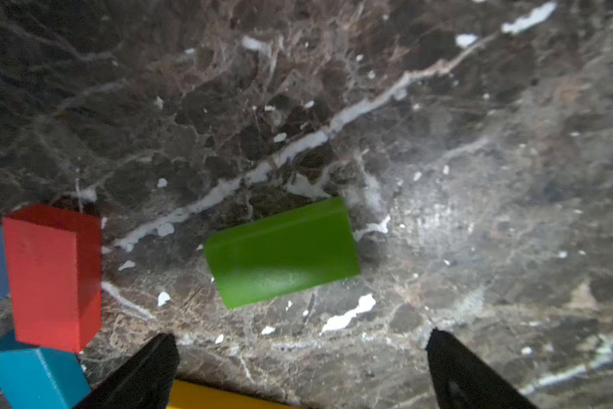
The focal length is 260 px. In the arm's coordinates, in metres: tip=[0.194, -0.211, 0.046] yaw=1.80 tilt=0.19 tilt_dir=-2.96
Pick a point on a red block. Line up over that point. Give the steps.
Red block: at (53, 276)
Spot straight below the gripper: (297, 286)
Error right in the image ~ -0.105 m
Error up in the image ~ 0.013 m
Image right, in the arm's axes = (cos(yaw), sin(yaw)) = (cos(1.80), sin(1.80)) = (-0.227, 0.974)
Image up, in the arm's axes = (-sin(yaw), cos(yaw)) = (-0.974, -0.227)
Move = error right * image right + error up * image up = -0.105 * (-0.227, 0.974) + 0.013 * (-0.974, -0.227) = (0.011, -0.105) m
Target = tip + move = (0.194, -0.211) + (0.011, -0.105) = (0.205, -0.316) m
Length of the move = sqrt(0.011**2 + (-0.105)**2) = 0.106 m
Lined up to begin with (within 0.02 m)? 0.106 >= 0.02, so no
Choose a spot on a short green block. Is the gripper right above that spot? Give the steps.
Short green block: at (282, 251)
Spot straight below the gripper: (297, 286)
Error right in the image ~ -0.006 m
Error up in the image ~ 0.027 m
Image right, in the arm's axes = (cos(yaw), sin(yaw)) = (cos(1.80), sin(1.80)) = (-0.227, 0.974)
Image up, in the arm's axes = (-sin(yaw), cos(yaw)) = (-0.974, -0.227)
Move = error right * image right + error up * image up = -0.006 * (-0.227, 0.974) + 0.027 * (-0.974, -0.227) = (-0.025, -0.012) m
Target = tip + move = (0.194, -0.211) + (-0.025, -0.012) = (0.169, -0.223) m
Length of the move = sqrt((-0.025)**2 + (-0.012)**2) = 0.028 m
Lined up (within 0.02 m)? 0.028 >= 0.02, so no
